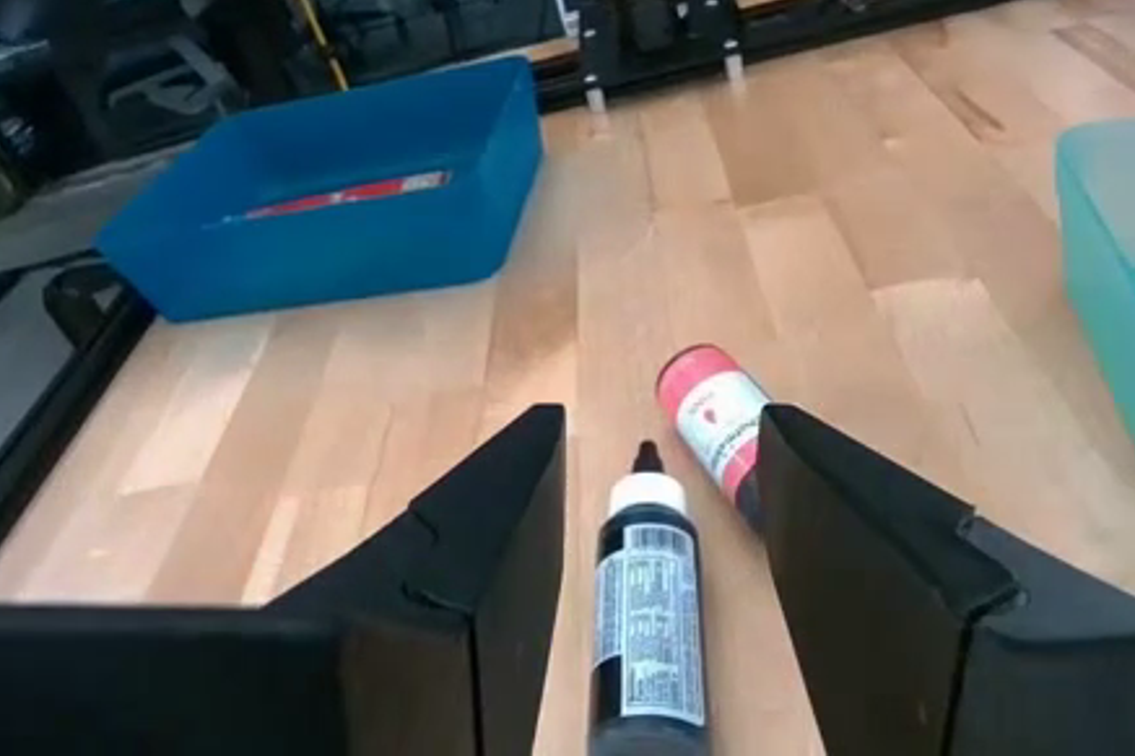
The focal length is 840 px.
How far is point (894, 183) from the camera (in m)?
0.46
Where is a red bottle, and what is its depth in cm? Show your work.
Position in the image: (707, 419)
Endpoints: (689, 450), (764, 394)
Apparent size = sqrt((764 - 689)**2 + (450 - 394)**2) = 94 px
Physical size ~ 3.5 cm
Distance from the camera = focal length * physical size / apparent size = 840 * 3.5 / 94 = 31.3 cm
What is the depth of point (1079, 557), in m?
0.27
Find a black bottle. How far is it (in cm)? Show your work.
Position in the image: (645, 596)
Endpoints: (596, 598), (699, 598)
Apparent size = 699 - 596 = 103 px
Physical size ~ 3.2 cm
Distance from the camera = focal length * physical size / apparent size = 840 * 3.2 / 103 = 26.1 cm
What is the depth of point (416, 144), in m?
0.63
